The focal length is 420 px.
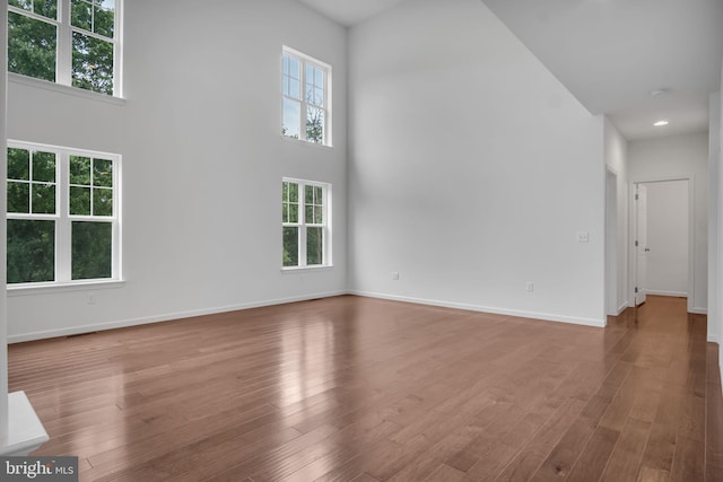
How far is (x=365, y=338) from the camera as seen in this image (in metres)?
4.79

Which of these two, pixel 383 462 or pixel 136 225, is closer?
pixel 383 462

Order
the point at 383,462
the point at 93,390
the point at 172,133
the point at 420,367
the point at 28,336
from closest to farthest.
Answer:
the point at 383,462 → the point at 93,390 → the point at 420,367 → the point at 28,336 → the point at 172,133

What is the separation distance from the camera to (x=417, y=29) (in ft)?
24.0

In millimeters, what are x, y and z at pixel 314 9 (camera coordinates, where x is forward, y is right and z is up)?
(7625, -844, 4169)

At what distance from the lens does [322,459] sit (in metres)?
2.18

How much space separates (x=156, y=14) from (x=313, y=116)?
3023 millimetres

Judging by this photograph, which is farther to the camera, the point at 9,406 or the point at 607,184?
the point at 607,184

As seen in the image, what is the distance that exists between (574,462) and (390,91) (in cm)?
671

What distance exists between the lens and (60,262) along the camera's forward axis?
15.8 feet

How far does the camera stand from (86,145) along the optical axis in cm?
492

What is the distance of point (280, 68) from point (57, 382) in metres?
5.59

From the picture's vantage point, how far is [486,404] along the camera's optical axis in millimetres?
2916

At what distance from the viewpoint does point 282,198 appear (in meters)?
7.21

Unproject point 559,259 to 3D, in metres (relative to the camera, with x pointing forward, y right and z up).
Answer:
(5.77, 2.70, -0.25)

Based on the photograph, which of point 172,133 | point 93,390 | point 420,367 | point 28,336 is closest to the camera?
point 93,390

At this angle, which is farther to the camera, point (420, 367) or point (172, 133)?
point (172, 133)

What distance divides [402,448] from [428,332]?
9.34 feet

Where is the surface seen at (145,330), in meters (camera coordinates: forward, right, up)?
(5.13, -2.62, -1.08)

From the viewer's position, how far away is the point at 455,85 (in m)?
6.78

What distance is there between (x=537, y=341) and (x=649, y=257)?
560 centimetres

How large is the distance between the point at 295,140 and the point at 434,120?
2.38 metres

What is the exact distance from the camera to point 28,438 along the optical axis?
979mm
